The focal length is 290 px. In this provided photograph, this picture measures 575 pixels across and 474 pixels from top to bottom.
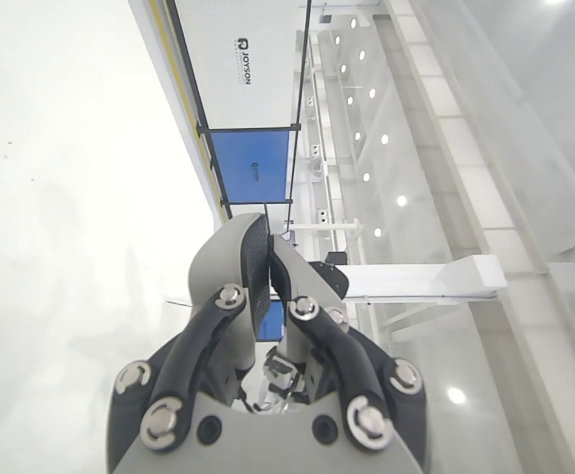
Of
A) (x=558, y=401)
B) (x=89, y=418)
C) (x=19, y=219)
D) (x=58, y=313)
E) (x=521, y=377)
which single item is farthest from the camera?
(x=521, y=377)

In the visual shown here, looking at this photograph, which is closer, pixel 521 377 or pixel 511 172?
pixel 521 377

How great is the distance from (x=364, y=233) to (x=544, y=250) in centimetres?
280.9

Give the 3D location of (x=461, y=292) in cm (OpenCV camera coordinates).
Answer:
(212.7, 68.0, 355.6)

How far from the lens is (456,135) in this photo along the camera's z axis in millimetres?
4042

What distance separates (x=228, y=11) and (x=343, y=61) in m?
5.674

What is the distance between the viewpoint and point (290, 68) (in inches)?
81.82

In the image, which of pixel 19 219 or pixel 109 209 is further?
pixel 109 209

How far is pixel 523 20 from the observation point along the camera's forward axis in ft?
10.938

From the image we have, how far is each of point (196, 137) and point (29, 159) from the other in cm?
253.3

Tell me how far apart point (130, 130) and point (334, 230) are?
5810 millimetres

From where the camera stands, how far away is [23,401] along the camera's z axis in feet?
0.606

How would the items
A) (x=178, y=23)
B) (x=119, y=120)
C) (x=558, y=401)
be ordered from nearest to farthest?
(x=119, y=120) < (x=178, y=23) < (x=558, y=401)

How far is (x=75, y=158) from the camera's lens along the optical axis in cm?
24.4

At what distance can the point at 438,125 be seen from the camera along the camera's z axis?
412.4 centimetres

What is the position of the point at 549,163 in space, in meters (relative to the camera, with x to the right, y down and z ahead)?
(2.929, -0.830, 3.242)

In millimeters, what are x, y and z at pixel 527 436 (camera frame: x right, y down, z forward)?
(2469, 2044, 2923)

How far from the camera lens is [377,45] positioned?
5426 mm

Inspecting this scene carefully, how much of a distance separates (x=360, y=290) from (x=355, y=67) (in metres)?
4.886

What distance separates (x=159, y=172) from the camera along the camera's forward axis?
1.439 ft

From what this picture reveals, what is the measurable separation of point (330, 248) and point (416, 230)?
179.7 cm

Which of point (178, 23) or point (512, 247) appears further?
point (512, 247)

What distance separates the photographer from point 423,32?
4618 mm
